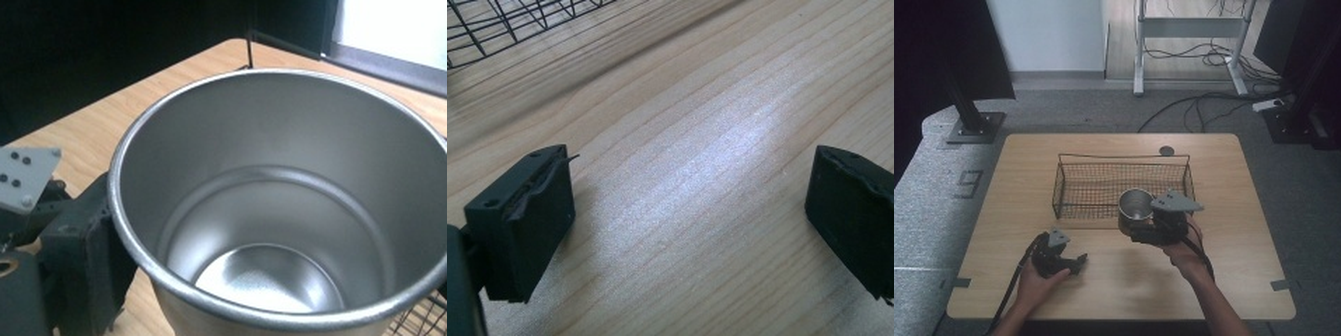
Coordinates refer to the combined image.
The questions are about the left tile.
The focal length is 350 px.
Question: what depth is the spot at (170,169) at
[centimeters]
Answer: Roughly 9.8 cm from the viewpoint.

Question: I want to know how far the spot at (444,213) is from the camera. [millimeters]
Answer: 74 mm or so.

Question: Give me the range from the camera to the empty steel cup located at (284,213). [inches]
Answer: 5.2 in from the camera.

